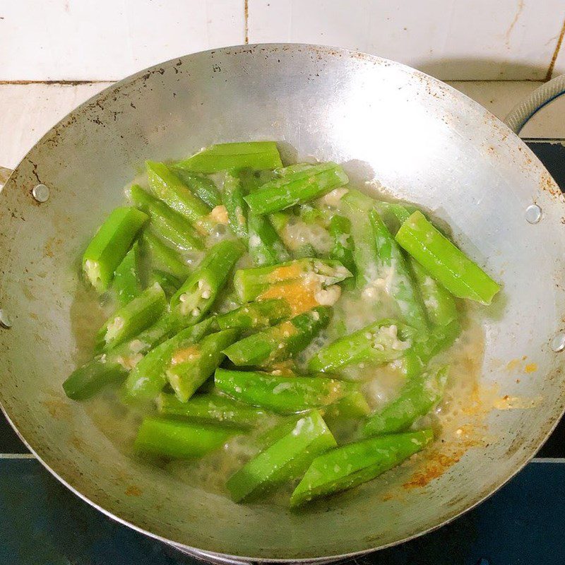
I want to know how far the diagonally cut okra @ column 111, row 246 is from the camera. about 43.7 centimeters
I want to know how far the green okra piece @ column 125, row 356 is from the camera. about 41.2 centimeters
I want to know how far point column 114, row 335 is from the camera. about 41.6 centimeters
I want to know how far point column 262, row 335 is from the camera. about 41.7 centimeters
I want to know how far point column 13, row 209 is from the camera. about 40.6 centimeters
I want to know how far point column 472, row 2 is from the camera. about 50.5 centimeters
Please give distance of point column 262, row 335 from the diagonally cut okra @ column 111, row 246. about 9.1 centimeters
